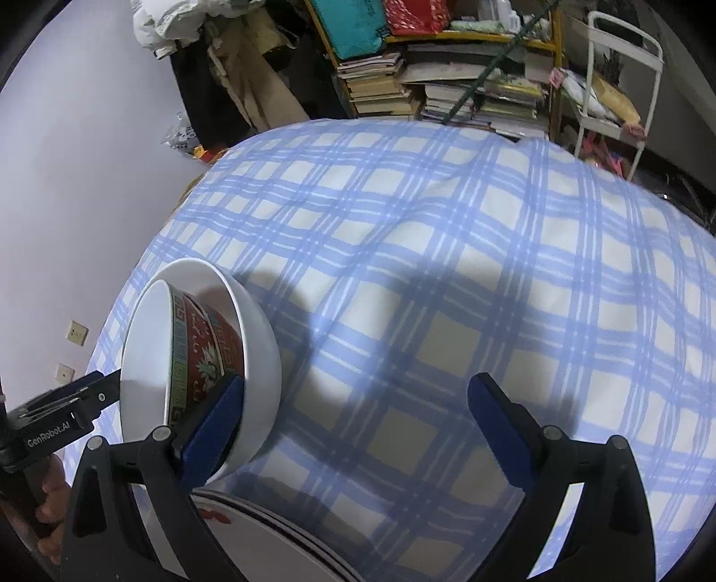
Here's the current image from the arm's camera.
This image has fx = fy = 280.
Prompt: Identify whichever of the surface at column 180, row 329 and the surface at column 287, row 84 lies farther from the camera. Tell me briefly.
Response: The surface at column 287, row 84 is further away.

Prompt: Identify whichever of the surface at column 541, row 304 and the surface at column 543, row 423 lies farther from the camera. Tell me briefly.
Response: The surface at column 541, row 304 is further away.

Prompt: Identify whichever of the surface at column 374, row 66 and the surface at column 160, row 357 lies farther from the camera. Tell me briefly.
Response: The surface at column 374, row 66 is further away.

